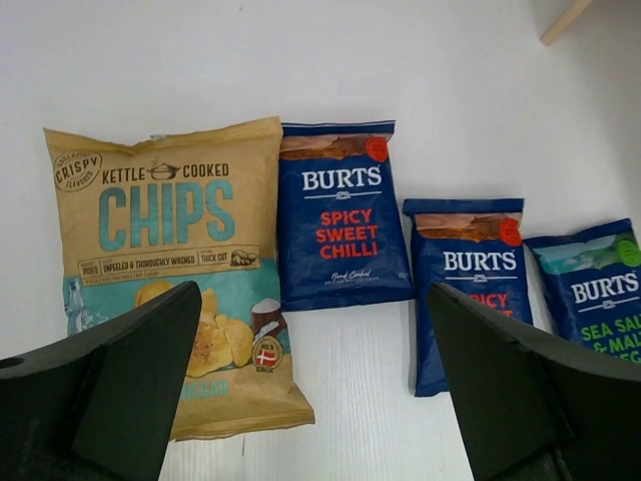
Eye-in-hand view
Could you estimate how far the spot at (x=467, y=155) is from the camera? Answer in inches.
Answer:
About 17.5 inches.
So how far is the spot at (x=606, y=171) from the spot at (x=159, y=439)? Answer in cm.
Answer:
About 54.1 centimetres.
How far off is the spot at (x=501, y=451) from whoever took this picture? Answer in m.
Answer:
About 0.093 metres.
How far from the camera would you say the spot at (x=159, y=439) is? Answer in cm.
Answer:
About 11.1 centimetres.
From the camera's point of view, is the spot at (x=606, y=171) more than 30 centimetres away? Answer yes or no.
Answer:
Yes.
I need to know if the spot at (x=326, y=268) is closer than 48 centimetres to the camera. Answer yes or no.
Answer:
Yes.
